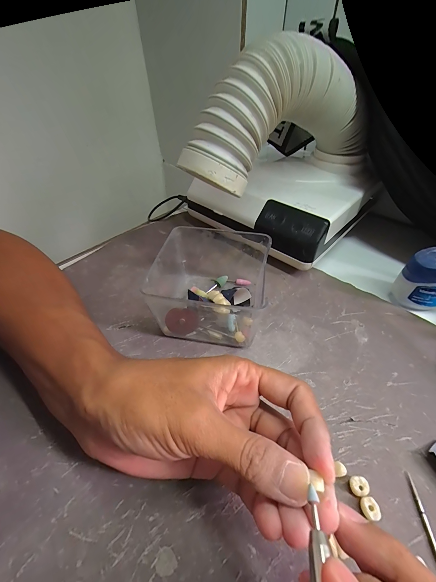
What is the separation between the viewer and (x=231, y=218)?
301 millimetres

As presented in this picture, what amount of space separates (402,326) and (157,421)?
0.776ft

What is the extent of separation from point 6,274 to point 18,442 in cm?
12.4

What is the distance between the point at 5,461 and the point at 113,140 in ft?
1.068

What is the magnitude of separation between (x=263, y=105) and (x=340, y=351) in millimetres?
211

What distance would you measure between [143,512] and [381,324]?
0.241m

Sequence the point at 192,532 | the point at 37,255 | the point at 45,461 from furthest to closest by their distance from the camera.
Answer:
the point at 37,255 > the point at 45,461 > the point at 192,532

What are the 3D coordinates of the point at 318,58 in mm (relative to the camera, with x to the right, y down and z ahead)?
(82, -189, 200)

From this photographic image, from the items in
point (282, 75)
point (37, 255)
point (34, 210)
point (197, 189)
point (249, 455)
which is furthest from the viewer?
point (34, 210)

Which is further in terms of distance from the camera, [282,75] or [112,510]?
[282,75]

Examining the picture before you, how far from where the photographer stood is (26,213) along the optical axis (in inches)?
15.84

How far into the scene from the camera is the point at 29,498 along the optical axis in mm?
148

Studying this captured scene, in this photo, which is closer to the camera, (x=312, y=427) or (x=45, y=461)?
(x=312, y=427)

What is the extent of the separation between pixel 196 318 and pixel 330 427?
129 mm

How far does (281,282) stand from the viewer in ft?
0.902

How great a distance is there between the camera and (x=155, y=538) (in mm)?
135

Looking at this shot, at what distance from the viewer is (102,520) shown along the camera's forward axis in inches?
5.54

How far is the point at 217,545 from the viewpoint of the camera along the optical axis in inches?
5.26

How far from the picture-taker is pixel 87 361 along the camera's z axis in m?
0.141

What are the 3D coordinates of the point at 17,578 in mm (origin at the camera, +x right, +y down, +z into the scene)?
(-102, 147, 125)

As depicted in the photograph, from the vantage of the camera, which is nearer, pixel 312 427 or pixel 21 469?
pixel 312 427

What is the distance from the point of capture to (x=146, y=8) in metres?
0.414

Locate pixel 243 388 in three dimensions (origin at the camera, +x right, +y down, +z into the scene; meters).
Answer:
(0.016, 0.059, 0.148)
